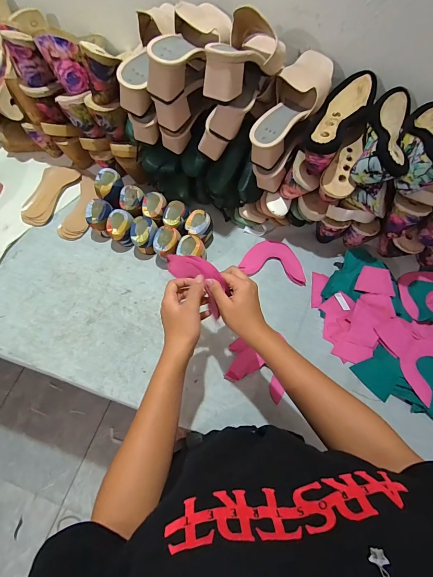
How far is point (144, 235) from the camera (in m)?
0.62
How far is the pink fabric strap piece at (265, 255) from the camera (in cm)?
67.1
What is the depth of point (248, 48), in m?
0.43
